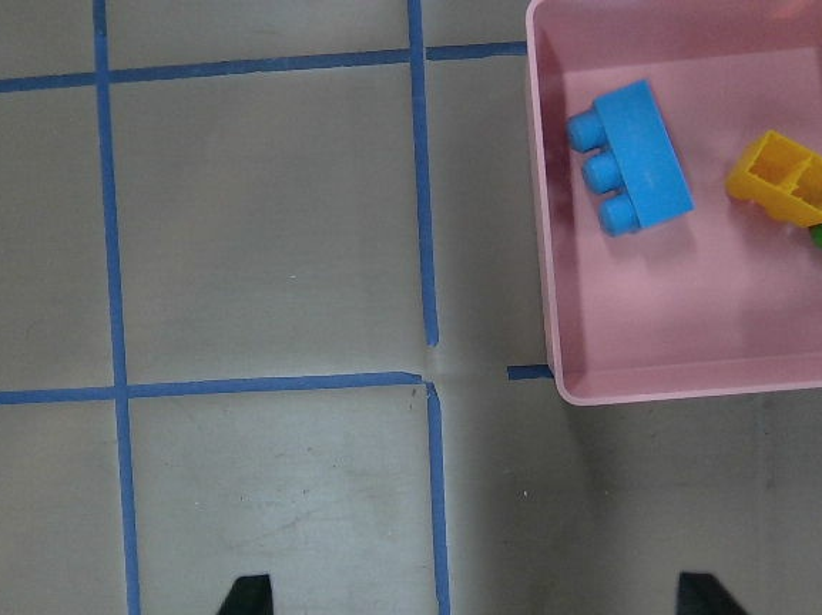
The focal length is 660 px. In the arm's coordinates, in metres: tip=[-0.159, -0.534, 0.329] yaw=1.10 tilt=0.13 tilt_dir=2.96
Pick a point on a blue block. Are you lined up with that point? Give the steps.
Blue block: pixel (631, 154)
Spot straight below the gripper: (465, 426)
Error right in the picture ≈ 0.118 m
Error up in the picture ≈ 0.188 m
Picture right, in the arm's axes = (cos(yaw), sin(yaw)) = (cos(1.10), sin(1.10)) = (0.454, 0.891)
Picture up, in the arm's axes = (-sin(yaw), cos(yaw)) = (-0.891, 0.454)
Move = error right × picture right + error up × picture up = 0.118 × (0.454, 0.891) + 0.188 × (-0.891, 0.454) = (-0.114, 0.190) m
Target = tip + move = (-0.159, -0.534) + (-0.114, 0.190) = (-0.273, -0.344) m
Length of the move = √((-0.114)² + 0.190²) = 0.222 m
Lined up (within 0.02 m)? 0.222 ≥ 0.02, so no
